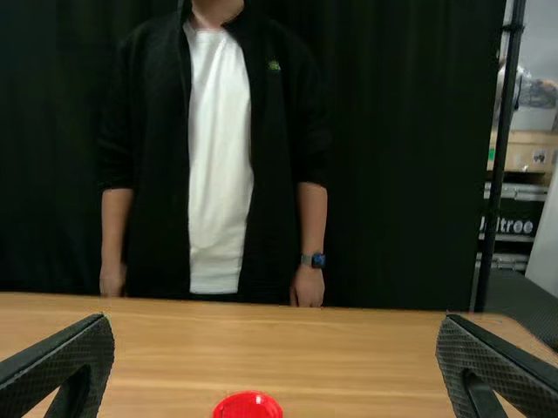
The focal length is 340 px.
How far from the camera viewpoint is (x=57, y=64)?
74.1 cm

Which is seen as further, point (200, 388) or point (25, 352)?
point (200, 388)

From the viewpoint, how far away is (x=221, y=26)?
64.6cm

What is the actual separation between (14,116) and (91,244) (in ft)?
1.109

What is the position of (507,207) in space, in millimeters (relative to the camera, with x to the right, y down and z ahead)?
(1525, -19, 2179)

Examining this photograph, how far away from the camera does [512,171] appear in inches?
89.23

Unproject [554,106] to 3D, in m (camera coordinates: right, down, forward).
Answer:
(1.846, -0.683, 2.195)

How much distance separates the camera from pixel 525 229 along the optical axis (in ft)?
7.135

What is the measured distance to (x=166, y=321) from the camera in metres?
0.624

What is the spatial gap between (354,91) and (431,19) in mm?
220

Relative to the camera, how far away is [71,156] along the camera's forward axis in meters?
0.774

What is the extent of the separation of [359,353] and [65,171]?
2.429 ft

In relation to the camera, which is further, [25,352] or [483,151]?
[483,151]

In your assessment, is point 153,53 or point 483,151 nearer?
point 153,53

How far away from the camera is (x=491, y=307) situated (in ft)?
5.147

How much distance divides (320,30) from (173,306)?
0.666 metres

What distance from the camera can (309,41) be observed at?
743 mm
